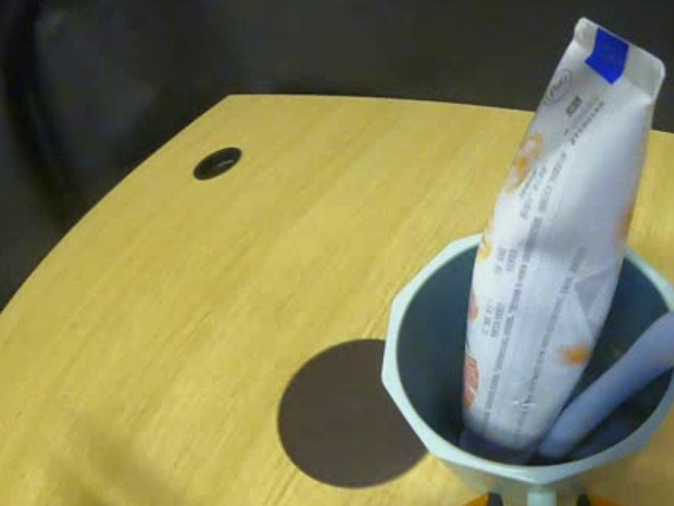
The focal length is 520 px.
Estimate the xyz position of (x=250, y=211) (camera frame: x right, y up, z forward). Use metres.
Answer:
(-0.080, 0.042, 0.452)

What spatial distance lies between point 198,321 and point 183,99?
53.8 cm

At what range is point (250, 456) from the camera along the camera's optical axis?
0.265m

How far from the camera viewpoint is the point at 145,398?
1.073 ft

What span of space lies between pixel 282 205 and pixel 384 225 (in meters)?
0.110

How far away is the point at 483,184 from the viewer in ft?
1.236

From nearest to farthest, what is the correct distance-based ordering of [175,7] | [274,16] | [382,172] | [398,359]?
[398,359], [382,172], [274,16], [175,7]

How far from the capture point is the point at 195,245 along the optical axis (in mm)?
439

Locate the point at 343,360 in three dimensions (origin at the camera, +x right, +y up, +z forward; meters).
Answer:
(0.002, -0.071, 0.294)

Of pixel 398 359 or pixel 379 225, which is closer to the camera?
pixel 398 359

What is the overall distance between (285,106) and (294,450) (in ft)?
1.602

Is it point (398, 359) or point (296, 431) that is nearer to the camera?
point (398, 359)

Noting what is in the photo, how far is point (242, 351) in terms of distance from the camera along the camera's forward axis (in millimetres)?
327

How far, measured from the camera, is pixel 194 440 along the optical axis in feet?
0.941

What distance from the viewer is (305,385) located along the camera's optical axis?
289 millimetres

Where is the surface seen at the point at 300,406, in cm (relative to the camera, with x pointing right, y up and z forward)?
(-2.5, -9.7, 27.9)

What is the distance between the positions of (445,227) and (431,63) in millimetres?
239

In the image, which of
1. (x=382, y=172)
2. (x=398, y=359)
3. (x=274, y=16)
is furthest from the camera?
(x=274, y=16)

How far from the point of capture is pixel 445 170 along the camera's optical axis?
407 mm

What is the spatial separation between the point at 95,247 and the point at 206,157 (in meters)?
0.171

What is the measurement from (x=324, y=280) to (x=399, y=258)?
5.5 cm

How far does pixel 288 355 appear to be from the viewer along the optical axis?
0.311 m

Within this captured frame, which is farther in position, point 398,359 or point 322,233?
point 322,233
